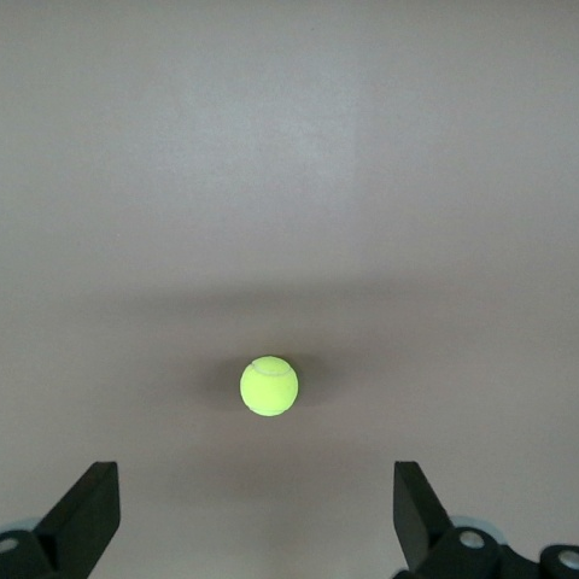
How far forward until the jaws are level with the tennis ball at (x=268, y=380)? 31.4 cm.
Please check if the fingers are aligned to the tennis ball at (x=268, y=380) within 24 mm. No.
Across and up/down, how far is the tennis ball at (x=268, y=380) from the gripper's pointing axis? 1.0 cm to the left; 5.4 cm down.
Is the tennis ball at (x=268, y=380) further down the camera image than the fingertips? No.
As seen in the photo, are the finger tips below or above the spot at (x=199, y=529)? Above.
